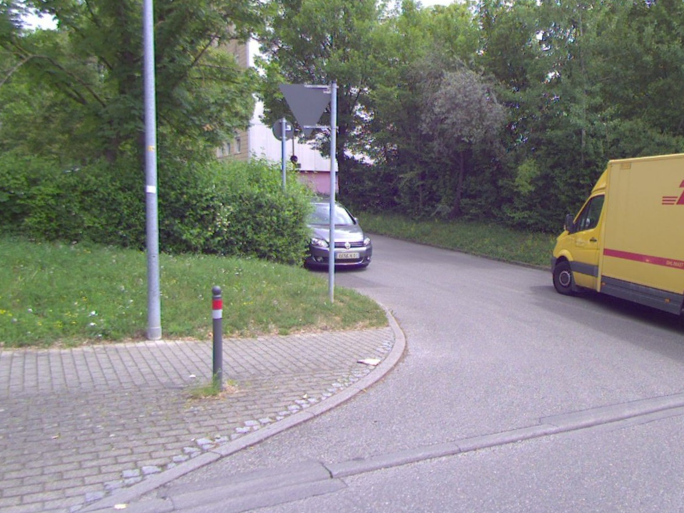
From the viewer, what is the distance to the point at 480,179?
21384 millimetres

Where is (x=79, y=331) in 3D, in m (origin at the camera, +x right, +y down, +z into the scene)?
(-2.83, 0.78, 7.03)

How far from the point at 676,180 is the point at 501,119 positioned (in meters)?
11.6

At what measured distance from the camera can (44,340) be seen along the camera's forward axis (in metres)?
6.72

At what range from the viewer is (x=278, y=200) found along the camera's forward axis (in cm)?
1186

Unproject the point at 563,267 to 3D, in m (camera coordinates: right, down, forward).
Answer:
(4.75, 0.21, 12.78)

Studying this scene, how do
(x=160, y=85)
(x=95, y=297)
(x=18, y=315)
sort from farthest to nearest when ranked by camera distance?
1. (x=160, y=85)
2. (x=95, y=297)
3. (x=18, y=315)

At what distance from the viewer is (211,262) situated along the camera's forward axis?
9831 mm

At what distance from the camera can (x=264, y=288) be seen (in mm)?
9031

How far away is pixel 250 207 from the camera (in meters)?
11.7

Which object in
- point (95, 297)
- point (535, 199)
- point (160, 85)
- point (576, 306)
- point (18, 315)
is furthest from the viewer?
point (535, 199)

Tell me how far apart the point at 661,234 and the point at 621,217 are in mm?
1192

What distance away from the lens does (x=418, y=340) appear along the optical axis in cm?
766

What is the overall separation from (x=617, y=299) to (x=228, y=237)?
7640mm

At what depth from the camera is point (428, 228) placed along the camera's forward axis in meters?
21.9

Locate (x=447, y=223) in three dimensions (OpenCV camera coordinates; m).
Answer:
(3.80, -1.15, 21.77)

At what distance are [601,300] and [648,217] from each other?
235cm

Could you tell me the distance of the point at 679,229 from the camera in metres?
8.92

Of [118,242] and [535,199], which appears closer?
[118,242]

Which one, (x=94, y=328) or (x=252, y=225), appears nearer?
(x=94, y=328)

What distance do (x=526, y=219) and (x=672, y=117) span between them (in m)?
4.97

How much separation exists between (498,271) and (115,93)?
9.46 metres

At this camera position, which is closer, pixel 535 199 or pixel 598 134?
pixel 598 134
